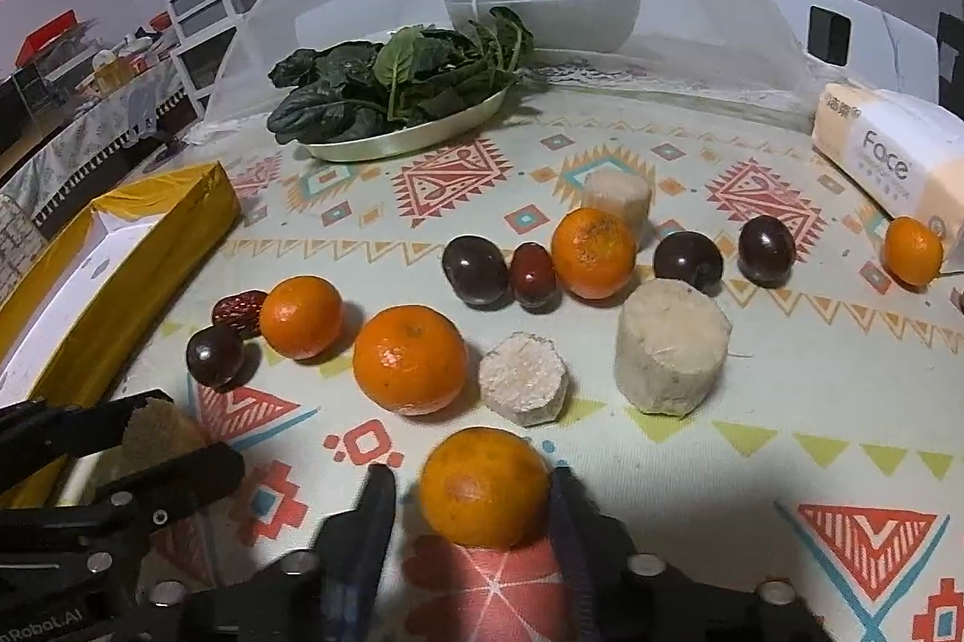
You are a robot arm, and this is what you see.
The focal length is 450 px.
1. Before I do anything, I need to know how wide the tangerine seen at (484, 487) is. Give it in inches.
Around 1.3in, I'd say.
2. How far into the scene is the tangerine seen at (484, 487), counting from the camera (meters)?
Roughly 0.105m from the viewpoint.
